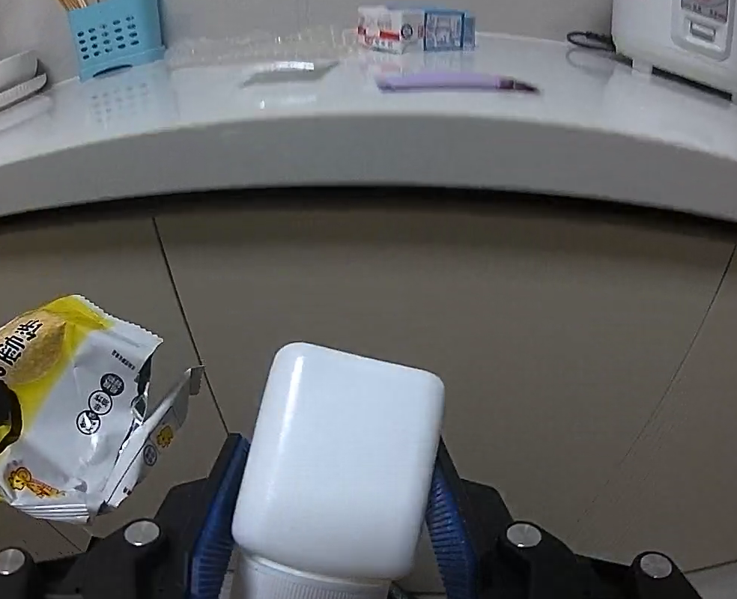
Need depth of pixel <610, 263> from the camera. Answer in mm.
Roughly 264 mm.
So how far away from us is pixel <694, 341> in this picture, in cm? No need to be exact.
It's roughly 29 cm from the lens.
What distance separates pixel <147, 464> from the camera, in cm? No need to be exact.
About 15 cm.
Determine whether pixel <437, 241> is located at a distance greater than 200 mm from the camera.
yes
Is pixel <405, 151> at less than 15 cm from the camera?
no
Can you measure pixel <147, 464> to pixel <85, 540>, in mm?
They're about 849 mm apart.
